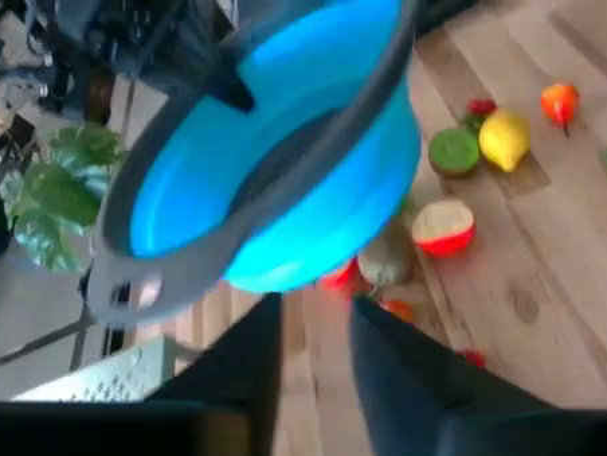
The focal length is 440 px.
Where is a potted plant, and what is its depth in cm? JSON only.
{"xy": [53, 195], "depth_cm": 47.4}
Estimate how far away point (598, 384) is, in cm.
29.8
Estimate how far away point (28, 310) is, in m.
2.932
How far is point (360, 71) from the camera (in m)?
0.258
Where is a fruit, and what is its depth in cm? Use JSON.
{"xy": [504, 135], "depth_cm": 40.1}
